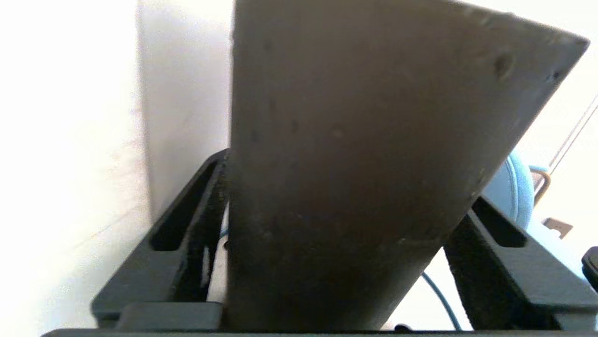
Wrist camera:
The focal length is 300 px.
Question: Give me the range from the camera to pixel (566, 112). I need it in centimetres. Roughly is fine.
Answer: about 103 centimetres

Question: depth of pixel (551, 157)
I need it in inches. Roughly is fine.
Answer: about 43 inches

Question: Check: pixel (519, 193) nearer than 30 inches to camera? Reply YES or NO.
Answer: YES

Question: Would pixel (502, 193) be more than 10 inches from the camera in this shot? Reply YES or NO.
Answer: YES

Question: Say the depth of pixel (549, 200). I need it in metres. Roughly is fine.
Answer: about 1.15 metres

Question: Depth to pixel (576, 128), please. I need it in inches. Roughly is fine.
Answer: about 41 inches

